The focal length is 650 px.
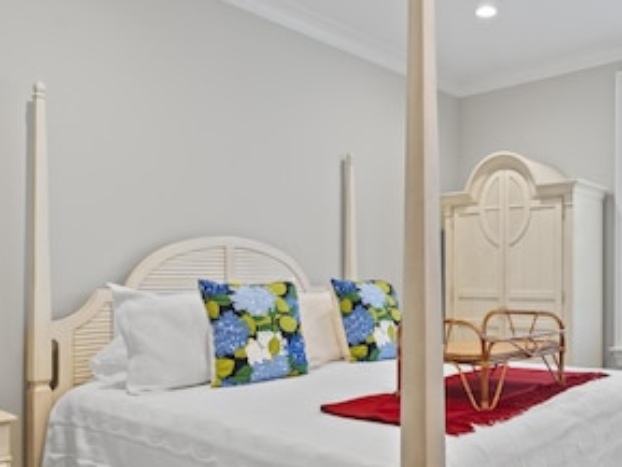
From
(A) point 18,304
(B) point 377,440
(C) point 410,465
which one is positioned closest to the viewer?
(C) point 410,465

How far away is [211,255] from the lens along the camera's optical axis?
11.3ft

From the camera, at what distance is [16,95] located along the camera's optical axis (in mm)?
2927

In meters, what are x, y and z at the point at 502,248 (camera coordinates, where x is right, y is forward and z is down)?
(1.28, 4.19, 0.10)

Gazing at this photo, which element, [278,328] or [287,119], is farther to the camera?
[287,119]

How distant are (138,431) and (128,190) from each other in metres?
1.31

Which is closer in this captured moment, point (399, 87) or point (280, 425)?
point (280, 425)

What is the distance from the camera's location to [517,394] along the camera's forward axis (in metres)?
2.14

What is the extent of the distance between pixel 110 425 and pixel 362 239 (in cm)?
224

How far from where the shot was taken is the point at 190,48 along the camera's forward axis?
3.51 meters

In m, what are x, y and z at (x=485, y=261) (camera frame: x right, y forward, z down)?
(1.20, 4.30, 0.19)

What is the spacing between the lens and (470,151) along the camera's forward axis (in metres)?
5.09

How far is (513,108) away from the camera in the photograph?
479 cm

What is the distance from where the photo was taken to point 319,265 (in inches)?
158

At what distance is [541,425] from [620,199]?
2752 mm

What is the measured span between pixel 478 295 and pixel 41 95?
281 centimetres

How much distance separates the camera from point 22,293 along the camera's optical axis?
2875mm

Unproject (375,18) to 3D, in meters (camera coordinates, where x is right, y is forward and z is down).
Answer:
(0.41, 4.03, -1.29)

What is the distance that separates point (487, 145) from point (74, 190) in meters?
3.10

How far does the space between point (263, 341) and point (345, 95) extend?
2.01 m

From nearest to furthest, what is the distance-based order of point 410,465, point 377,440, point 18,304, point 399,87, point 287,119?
point 410,465, point 377,440, point 18,304, point 287,119, point 399,87

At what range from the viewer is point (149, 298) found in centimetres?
281

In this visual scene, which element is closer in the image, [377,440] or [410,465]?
[410,465]
